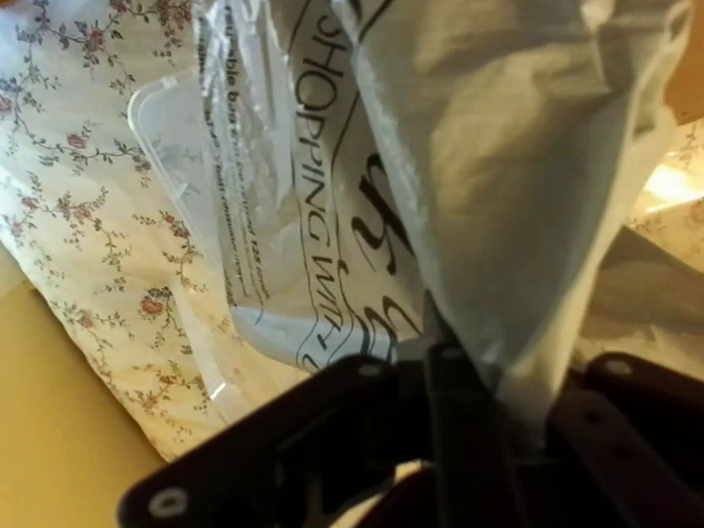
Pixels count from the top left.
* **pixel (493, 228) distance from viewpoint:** 122 mm.
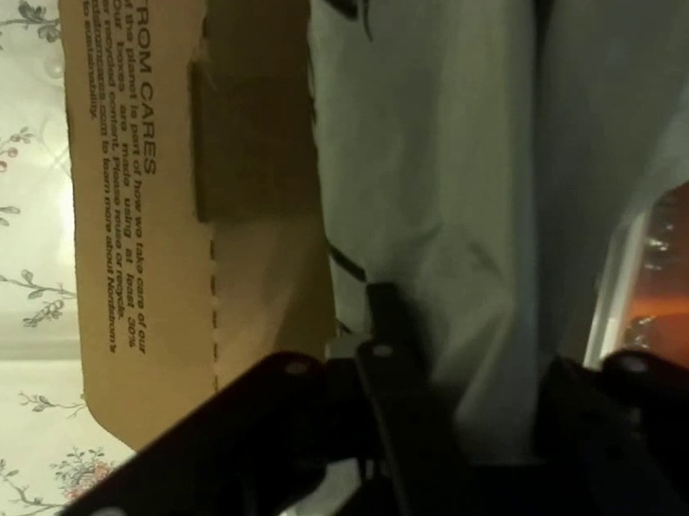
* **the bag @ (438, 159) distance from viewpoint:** 133 mm.
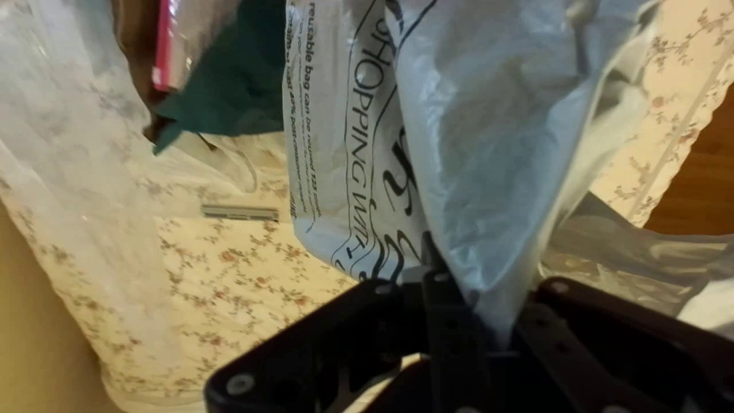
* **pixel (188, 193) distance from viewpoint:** 878 mm.
